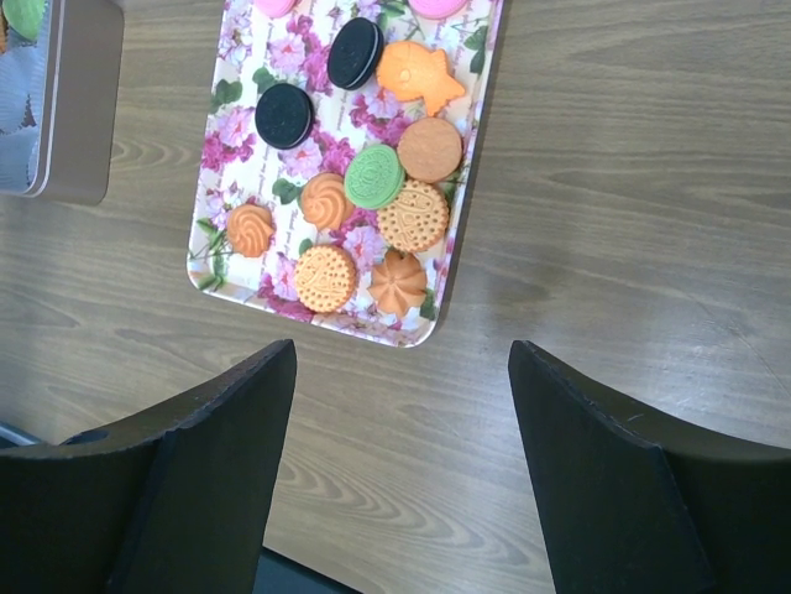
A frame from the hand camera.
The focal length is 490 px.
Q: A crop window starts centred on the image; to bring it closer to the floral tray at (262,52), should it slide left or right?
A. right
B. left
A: B
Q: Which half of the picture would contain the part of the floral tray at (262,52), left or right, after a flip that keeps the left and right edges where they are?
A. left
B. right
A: A
